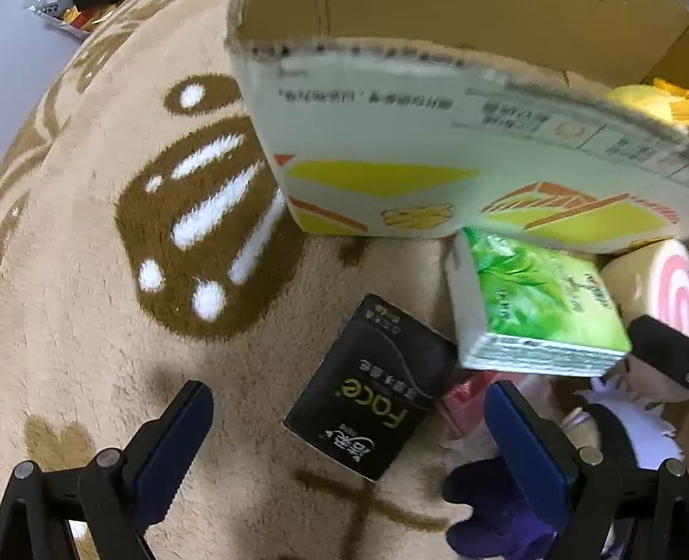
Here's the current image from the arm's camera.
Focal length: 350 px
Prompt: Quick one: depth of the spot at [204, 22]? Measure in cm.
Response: Approximately 20.0 centimeters.

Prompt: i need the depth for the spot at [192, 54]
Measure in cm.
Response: Approximately 18.8 centimeters.

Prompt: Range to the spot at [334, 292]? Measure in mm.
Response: Approximately 157 millimeters.

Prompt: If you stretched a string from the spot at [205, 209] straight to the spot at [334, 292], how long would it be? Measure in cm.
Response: Approximately 7.7 centimeters.

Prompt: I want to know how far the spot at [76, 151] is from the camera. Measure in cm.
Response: Approximately 17.5 centimeters.

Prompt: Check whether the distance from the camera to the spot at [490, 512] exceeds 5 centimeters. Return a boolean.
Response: True

